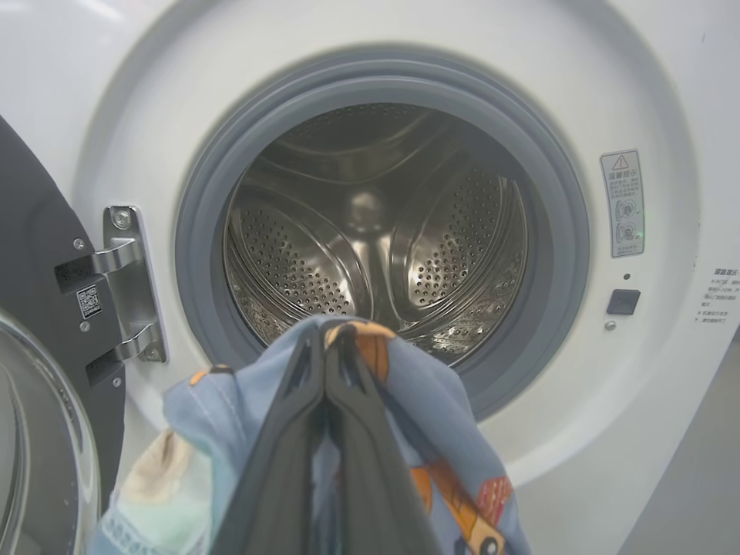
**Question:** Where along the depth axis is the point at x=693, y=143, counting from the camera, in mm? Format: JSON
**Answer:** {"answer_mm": 260}

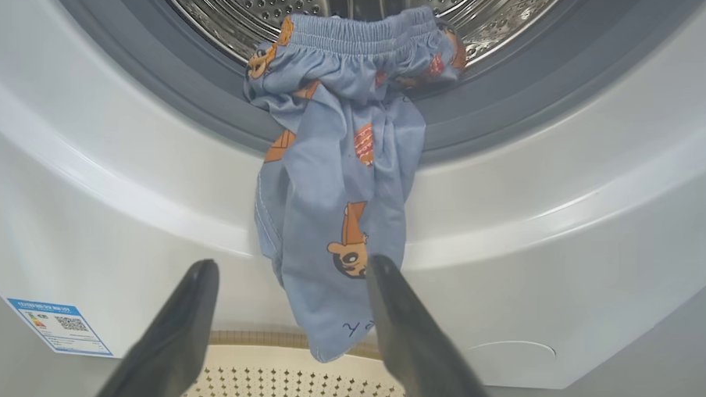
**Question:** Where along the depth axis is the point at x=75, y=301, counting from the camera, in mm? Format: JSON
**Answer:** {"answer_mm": 328}

